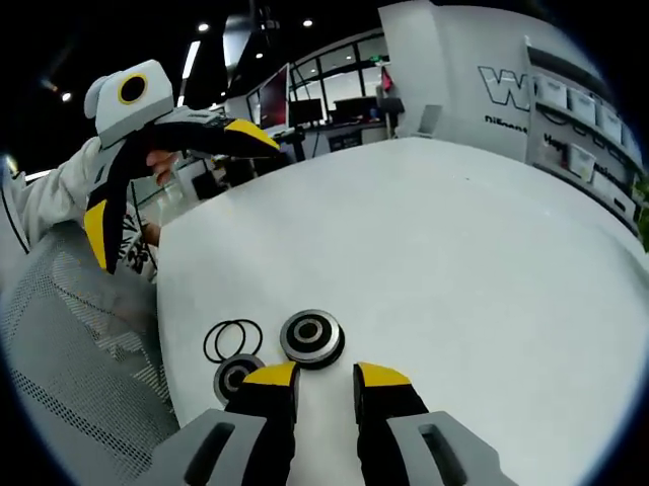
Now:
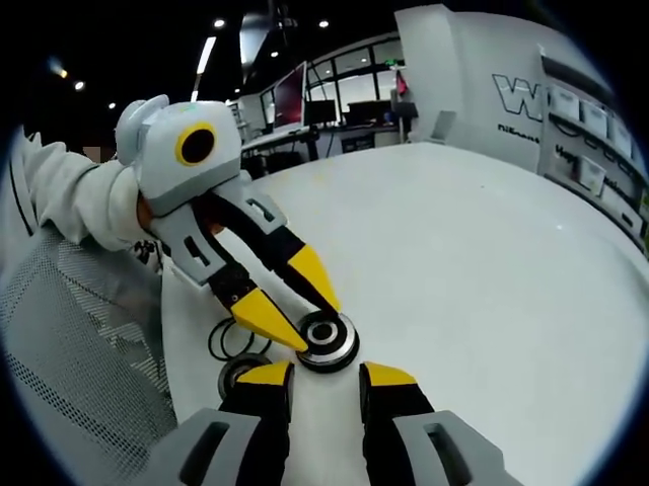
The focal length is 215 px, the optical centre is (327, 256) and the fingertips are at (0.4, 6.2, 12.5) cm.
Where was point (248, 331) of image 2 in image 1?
[241, 333]
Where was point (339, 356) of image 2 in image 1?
[324, 353]
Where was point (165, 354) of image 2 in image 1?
[164, 360]
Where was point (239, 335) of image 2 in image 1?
[232, 337]
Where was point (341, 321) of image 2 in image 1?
[325, 319]
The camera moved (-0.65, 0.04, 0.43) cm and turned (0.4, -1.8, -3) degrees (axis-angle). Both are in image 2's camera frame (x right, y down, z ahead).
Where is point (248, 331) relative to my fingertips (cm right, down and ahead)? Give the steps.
Same point in image 1: (241, 333)
Lens distortion: small
Without the rotation = (241, 333) rotated by (-0.4, 1.8, 3) degrees = (245, 329)
Shift in x = 245 - 248 = -3 px, too small to triangulate
Estimated depth ≈ 16.0 cm
Right of the camera ≈ -6.4 cm
Down from the camera ≈ 6.2 cm
Offset = (right, down, depth) - fingertips = (-6.4, 6.2, 16.0) - (0.4, 6.2, 12.5) = (-6.8, 0.0, 3.5) cm
Between the fingers? no
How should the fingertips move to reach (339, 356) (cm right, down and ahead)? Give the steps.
Same point in image 1: (324, 353)
Lens distortion: too large to triangulate
Estimated depth ≈ 11.9 cm
Right of the camera ≈ 0.7 cm
Down from the camera ≈ 6.0 cm
Offset = (right, down, depth) - fingertips = (0.7, 6.0, 11.9) - (0.4, 6.2, 12.5) = (0.3, -0.2, -0.6) cm
Between the fingers? yes
